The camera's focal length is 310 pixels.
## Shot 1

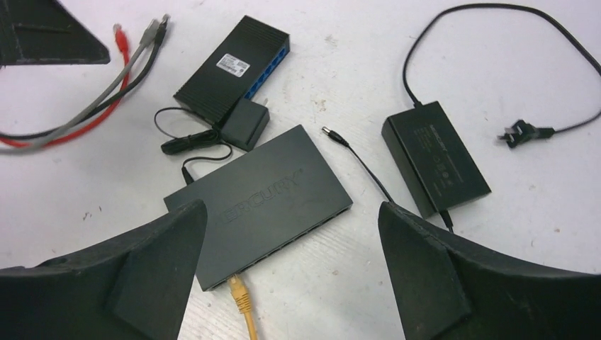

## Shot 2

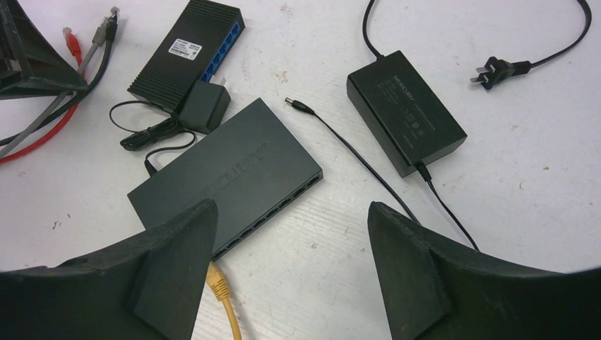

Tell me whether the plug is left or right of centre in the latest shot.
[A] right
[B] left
A
